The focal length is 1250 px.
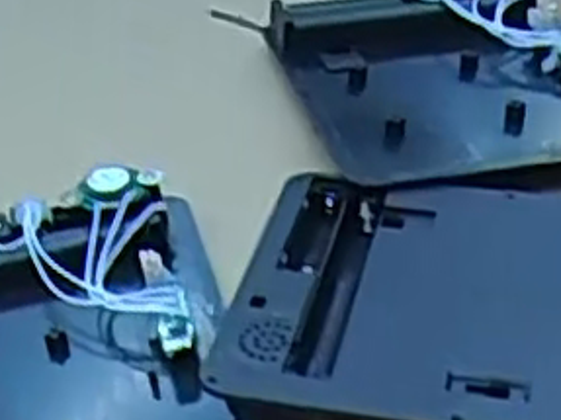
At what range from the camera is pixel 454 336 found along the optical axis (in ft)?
1.024

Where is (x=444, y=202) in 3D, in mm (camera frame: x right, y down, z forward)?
(49, -2, 374)

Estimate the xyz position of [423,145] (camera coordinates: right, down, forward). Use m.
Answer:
(0.045, -0.020, 0.396)

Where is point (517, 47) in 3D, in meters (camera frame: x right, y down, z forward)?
(0.085, -0.058, 0.453)

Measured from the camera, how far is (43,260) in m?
0.368

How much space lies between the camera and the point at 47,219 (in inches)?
14.87

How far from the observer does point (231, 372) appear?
301 millimetres

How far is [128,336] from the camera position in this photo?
0.356 metres

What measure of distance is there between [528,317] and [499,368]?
2.6 cm

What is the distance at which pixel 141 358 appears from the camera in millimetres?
350

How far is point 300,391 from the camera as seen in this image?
29.3cm

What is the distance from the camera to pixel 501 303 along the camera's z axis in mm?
329

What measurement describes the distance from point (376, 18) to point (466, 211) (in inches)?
4.97

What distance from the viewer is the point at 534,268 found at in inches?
13.58

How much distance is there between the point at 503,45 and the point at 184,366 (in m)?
0.187
